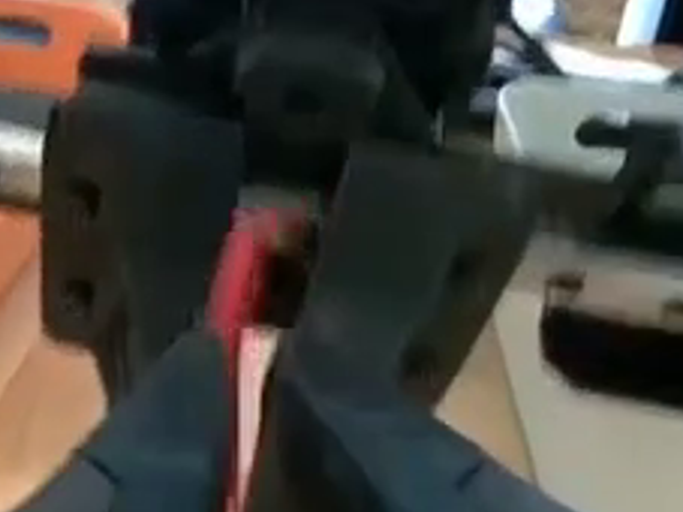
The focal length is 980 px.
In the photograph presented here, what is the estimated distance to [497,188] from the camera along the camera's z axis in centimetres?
14.4

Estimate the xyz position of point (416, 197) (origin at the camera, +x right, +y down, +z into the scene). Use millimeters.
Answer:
(10, -8, 142)

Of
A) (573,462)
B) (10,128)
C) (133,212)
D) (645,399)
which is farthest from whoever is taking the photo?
(573,462)

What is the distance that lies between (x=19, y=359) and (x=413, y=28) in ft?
0.814

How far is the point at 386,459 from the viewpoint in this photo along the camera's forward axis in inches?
3.00

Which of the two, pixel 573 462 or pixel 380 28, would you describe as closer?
pixel 380 28

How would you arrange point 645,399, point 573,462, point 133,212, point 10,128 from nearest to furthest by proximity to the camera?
point 133,212, point 10,128, point 645,399, point 573,462

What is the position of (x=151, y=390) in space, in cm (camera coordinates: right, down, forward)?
(-1.7, 1.2, 8.6)

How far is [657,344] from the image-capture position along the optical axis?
0.649 ft

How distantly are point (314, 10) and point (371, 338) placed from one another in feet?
0.181

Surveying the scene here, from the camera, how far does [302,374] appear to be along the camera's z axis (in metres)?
0.094

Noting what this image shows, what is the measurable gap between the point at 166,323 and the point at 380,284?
31 mm

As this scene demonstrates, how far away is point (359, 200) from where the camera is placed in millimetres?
141

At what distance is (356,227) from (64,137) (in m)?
0.044

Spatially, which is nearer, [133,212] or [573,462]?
[133,212]

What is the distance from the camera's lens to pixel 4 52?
468 millimetres

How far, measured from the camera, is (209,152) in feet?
0.454

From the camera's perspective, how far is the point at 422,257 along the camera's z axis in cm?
14.1

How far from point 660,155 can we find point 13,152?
104 mm

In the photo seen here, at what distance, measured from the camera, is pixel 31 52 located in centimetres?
46.6

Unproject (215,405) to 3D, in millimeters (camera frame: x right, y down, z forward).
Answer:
(-11, 13, 84)

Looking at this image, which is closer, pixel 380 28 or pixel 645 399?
pixel 380 28

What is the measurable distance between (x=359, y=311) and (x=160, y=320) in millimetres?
28
